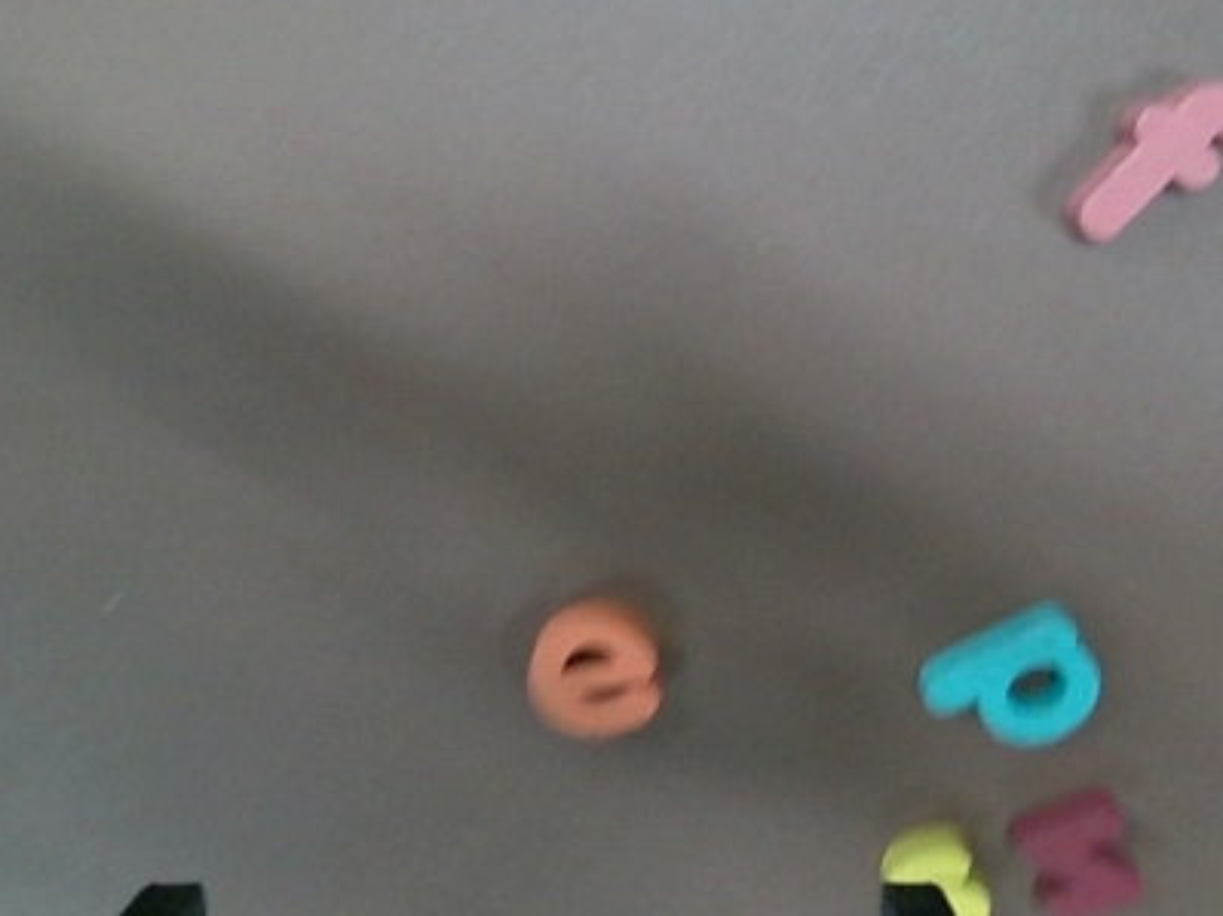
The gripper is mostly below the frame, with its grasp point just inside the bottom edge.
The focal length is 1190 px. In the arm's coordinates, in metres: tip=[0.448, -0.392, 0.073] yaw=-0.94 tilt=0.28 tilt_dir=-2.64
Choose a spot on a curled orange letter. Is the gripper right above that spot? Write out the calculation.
Curled orange letter: pixel (593, 666)
Going straight down, the gripper lands at: (578, 649)
Error right in the picture ≈ 0.003 m
Error up in the picture ≈ -0.005 m
Picture right, in the arm's axes = (cos(yaw), sin(yaw)) = (cos(-0.94), sin(-0.94)) = (0.590, -0.808)
Picture up, in the arm's axes = (-sin(yaw), cos(yaw)) = (0.808, 0.590)
Move = error right × picture right + error up × picture up = 0.003 × (0.590, -0.808) + (-0.005) × (0.808, 0.590) = (-0.002, -0.005) m
New position = tip + move = (0.448, -0.392) + (-0.002, -0.005) = (0.446, -0.397) m
Distance to move = √((-0.002)² + (-0.005)²) = 0.005 m
Lined up (within 0.02 m)? 0.005 < 0.02, so yes
